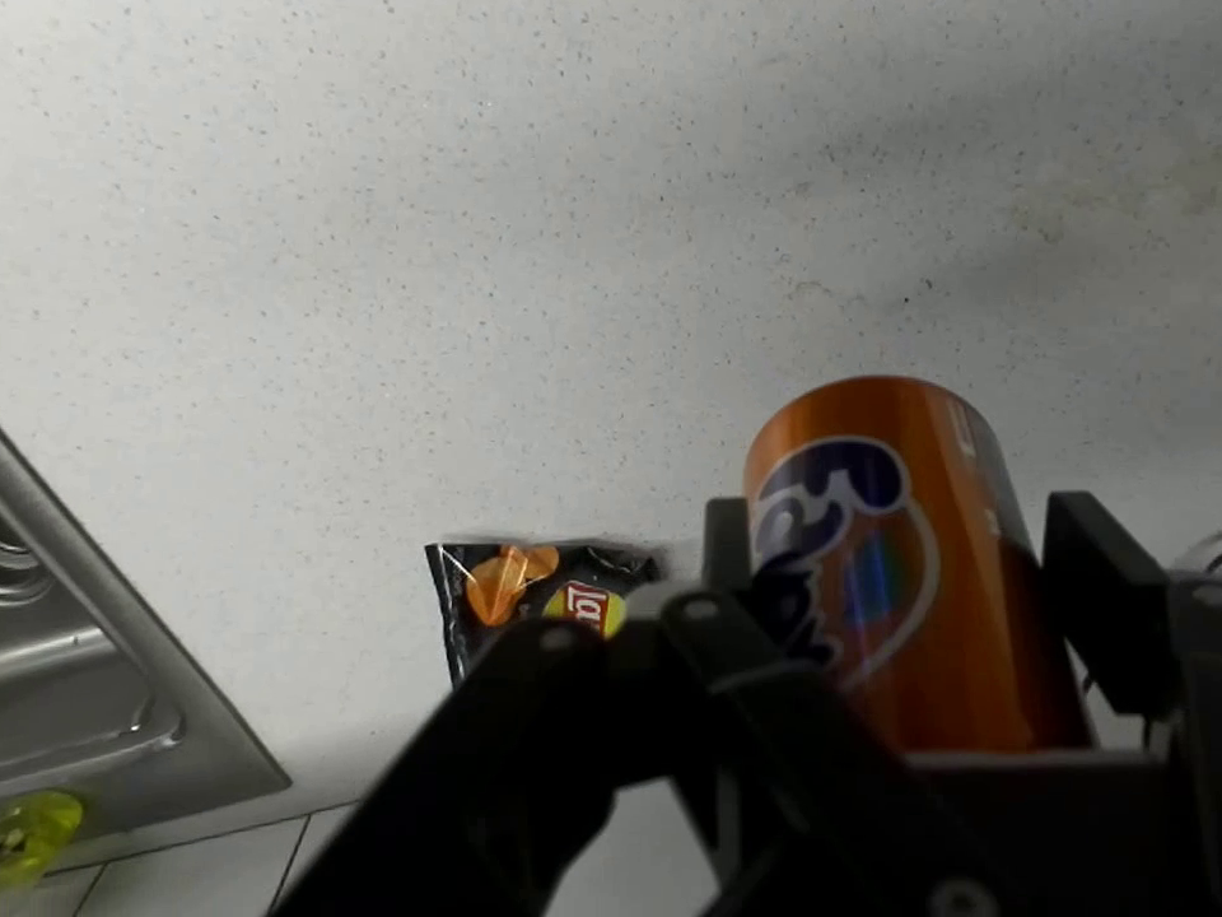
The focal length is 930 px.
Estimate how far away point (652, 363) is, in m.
0.589
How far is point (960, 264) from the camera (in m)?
0.558
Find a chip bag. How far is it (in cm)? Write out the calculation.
Pixel: (503, 583)
Edge pixels: (442, 615), (658, 572)
Span in the image = √((658 - 442)² + (615 - 572)²) = 220 px
Physical span ≈ 15.2 cm
Distance from the camera = focal length × physical span / span in the image = 930 × 15.2 / 220 = 64.3 cm
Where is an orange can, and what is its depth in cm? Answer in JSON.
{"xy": [894, 562], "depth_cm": 14.6}
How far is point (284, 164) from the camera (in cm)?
51.8
